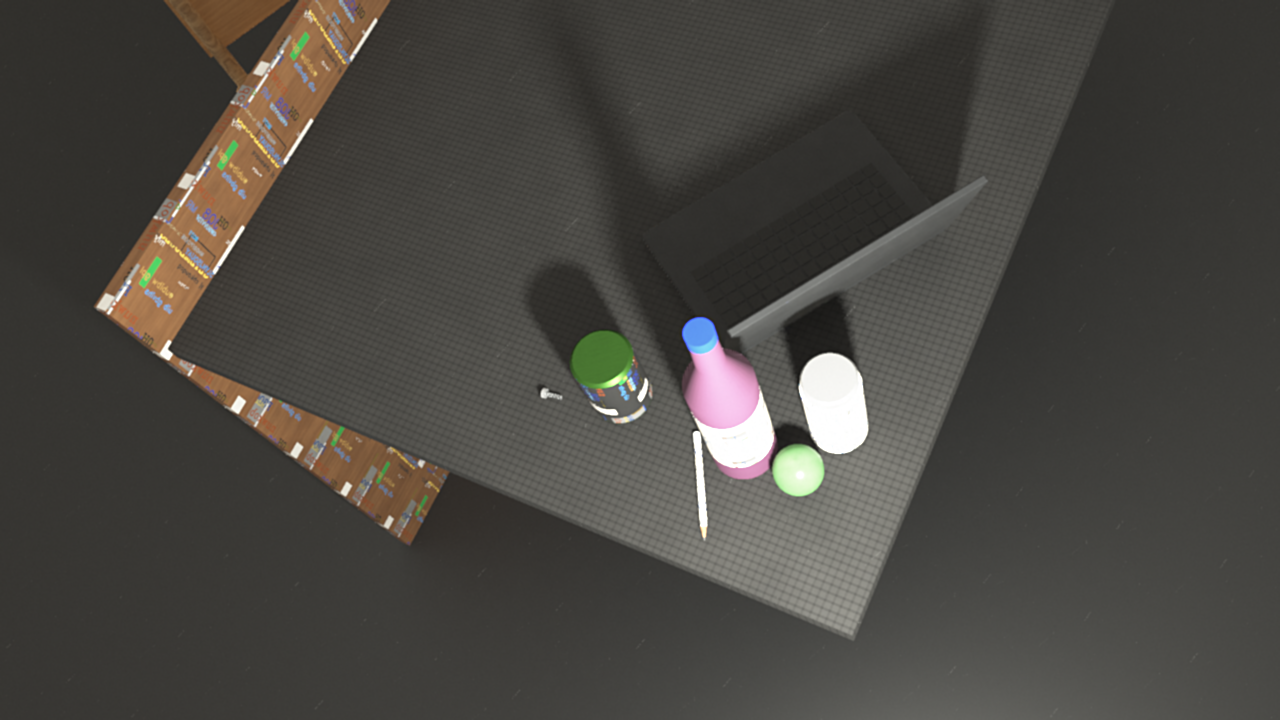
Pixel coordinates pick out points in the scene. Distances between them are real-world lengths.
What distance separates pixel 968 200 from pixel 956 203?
43 mm

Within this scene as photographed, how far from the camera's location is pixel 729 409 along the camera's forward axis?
124.5 cm

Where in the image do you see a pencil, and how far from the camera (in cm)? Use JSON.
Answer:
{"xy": [700, 483], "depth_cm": 141.5}

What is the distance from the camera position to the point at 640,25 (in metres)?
1.732

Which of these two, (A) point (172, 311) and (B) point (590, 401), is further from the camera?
(A) point (172, 311)

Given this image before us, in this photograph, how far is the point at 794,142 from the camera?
1.580m

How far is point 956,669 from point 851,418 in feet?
3.190

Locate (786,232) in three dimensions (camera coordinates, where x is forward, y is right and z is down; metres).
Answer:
(1.525, 0.180, -0.156)

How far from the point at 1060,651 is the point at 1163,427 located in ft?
1.476

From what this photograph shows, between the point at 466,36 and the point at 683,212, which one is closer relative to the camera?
the point at 683,212

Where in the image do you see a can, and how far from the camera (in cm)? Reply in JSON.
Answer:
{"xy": [611, 375], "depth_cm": 138.3}

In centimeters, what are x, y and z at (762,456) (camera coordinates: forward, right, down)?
(137.5, 13.5, 10.7)

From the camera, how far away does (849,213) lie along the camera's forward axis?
59.71 inches

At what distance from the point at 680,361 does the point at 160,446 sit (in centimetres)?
160.0

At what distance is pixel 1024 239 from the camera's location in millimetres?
2429

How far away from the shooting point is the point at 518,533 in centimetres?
239.8

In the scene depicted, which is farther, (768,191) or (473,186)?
(473,186)

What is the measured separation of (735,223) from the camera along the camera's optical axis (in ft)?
5.076

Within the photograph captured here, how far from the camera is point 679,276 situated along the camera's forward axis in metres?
1.532
